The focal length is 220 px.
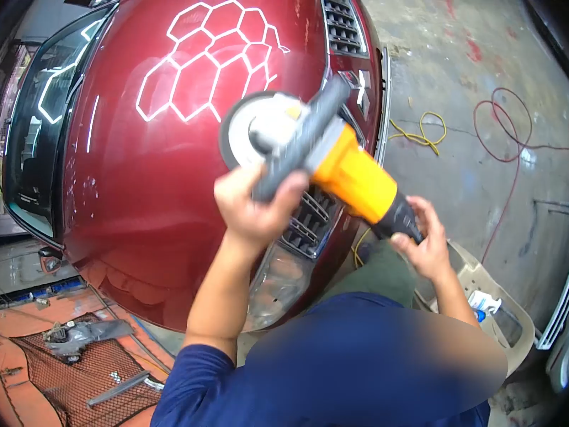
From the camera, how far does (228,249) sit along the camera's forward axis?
0.928 feet

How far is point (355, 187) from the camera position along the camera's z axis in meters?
0.277

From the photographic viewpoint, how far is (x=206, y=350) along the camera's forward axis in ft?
0.928

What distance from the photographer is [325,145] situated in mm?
253

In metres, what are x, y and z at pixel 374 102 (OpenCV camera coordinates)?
(0.248, -0.302, 0.508)

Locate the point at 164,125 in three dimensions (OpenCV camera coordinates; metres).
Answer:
(-0.252, -0.187, 0.386)

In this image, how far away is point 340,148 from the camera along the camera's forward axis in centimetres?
25.9

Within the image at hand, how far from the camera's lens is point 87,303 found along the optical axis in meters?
1.341

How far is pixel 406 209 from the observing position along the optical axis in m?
0.303

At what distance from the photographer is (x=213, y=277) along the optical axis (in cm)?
30.2

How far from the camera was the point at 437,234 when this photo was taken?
0.969 feet

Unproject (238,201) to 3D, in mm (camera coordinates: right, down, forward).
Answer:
(-46, -12, 220)
